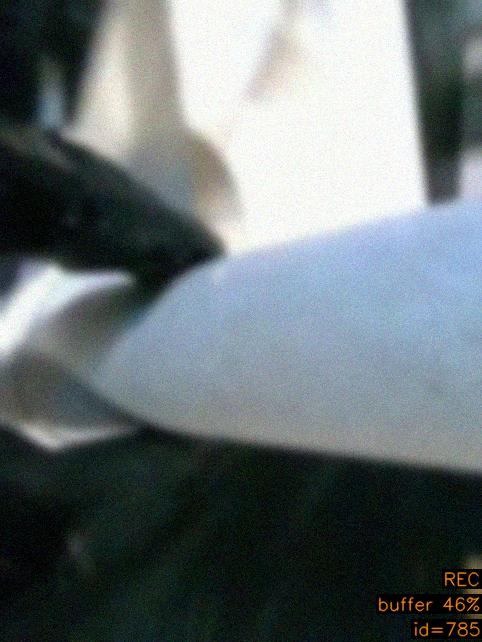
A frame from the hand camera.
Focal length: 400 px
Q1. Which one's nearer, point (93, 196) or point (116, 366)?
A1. That's point (93, 196).

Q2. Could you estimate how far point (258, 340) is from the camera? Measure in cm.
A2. That's 6.4 centimetres.

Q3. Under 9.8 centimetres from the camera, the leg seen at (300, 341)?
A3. Yes

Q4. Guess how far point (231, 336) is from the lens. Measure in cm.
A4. Point (231, 336) sits about 6.7 centimetres away.

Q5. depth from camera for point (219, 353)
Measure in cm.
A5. Estimated at 6.9 centimetres.

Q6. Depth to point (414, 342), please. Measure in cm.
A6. Roughly 5.1 centimetres.

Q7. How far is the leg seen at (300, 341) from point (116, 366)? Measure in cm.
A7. Looks like 4.4 centimetres.

